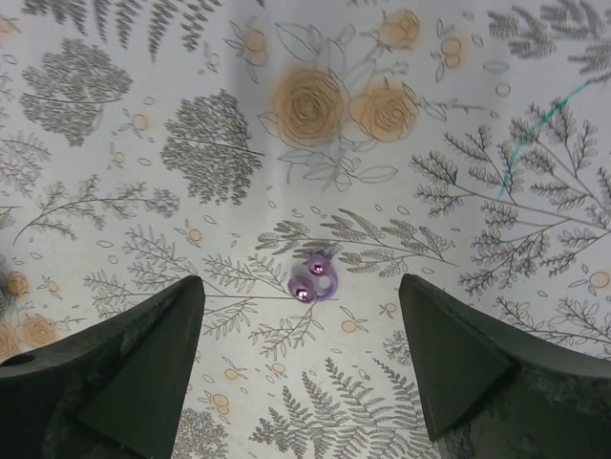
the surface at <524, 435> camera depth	7 cm
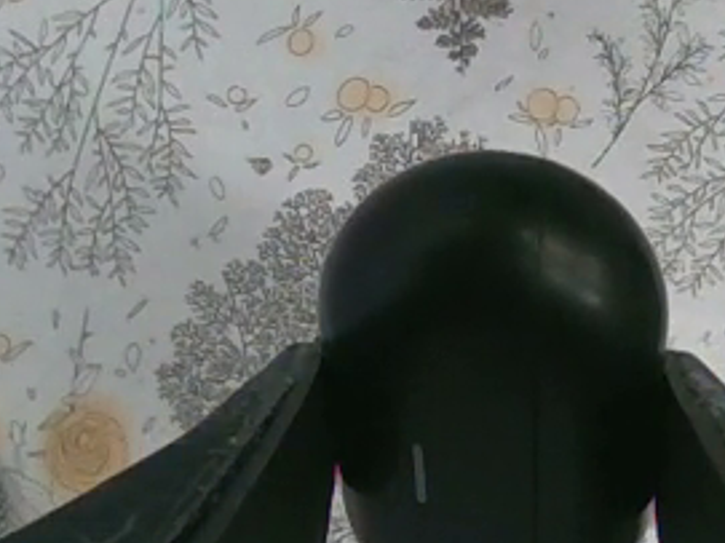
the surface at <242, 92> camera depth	37 cm
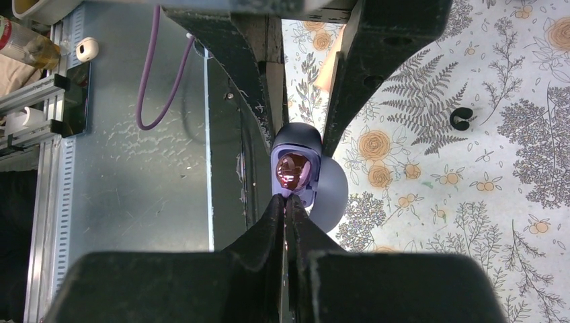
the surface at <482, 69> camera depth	34 cm
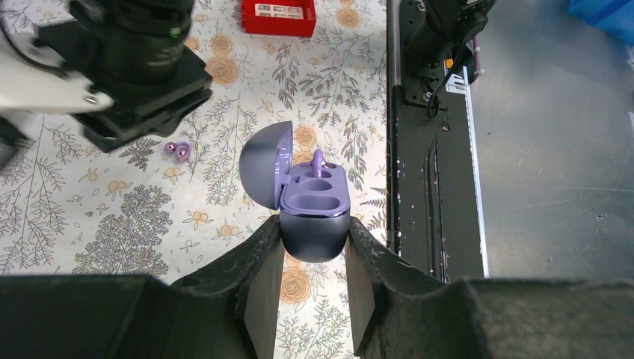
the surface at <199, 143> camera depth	39 cm
